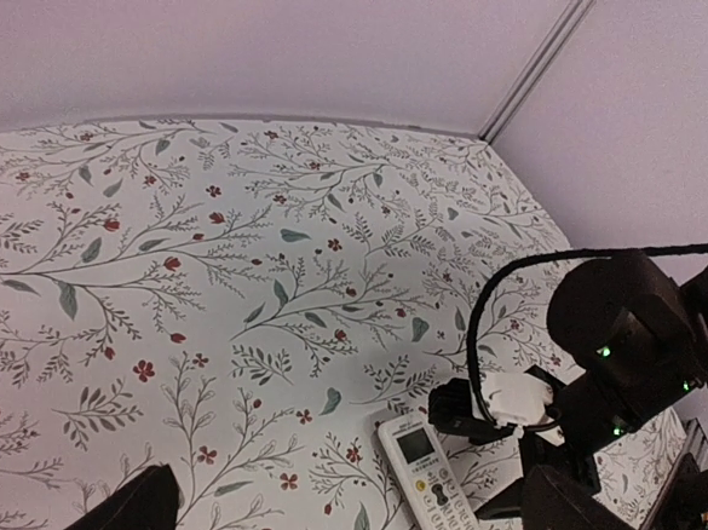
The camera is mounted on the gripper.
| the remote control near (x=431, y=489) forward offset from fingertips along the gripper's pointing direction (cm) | 13.5 |
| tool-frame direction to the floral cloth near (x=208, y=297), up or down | down |
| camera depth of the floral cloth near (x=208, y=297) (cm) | 34.2 |
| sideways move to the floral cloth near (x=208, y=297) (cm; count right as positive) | -12.2 |
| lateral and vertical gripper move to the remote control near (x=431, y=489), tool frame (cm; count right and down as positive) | (6.3, 18.0) |
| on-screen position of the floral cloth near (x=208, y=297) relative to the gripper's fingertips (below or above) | above |
